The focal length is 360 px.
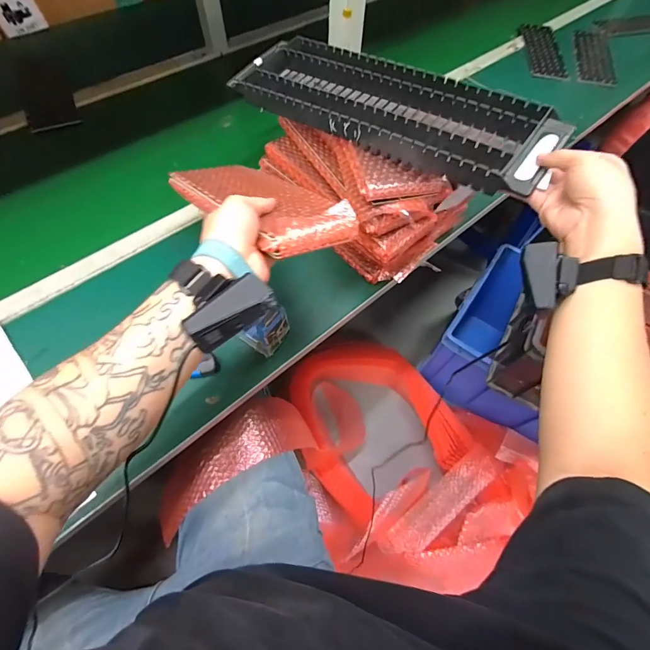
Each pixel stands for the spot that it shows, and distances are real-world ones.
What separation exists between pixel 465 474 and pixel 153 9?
151.9 cm

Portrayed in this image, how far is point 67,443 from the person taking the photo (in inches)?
9.85

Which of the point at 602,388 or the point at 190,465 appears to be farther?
the point at 190,465

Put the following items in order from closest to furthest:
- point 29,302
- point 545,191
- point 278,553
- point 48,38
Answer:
point 545,191
point 278,553
point 29,302
point 48,38

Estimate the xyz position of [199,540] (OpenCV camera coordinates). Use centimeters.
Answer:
(-18.2, 31.1, 51.4)

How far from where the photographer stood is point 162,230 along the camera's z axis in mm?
599

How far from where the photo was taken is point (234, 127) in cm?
76.0

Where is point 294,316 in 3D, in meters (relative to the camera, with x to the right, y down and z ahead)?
(-0.046, -0.013, 0.530)

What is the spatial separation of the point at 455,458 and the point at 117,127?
1404 millimetres

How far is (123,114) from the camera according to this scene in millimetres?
1059

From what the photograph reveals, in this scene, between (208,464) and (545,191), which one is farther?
(208,464)

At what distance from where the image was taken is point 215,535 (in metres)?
0.505

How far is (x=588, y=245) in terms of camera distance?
0.334 meters

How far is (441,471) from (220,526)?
743 mm

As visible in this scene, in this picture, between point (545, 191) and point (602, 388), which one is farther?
point (545, 191)

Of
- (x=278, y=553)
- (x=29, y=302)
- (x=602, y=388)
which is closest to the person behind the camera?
(x=602, y=388)

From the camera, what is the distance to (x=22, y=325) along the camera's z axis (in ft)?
1.704

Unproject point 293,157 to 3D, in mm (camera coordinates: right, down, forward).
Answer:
(-50, -267, 568)

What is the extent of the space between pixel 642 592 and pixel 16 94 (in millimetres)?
1313

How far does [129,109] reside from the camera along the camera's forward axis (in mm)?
1068

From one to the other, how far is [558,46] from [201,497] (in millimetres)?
1374

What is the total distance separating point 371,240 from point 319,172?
0.137 metres

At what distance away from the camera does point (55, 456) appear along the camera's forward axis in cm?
24.5
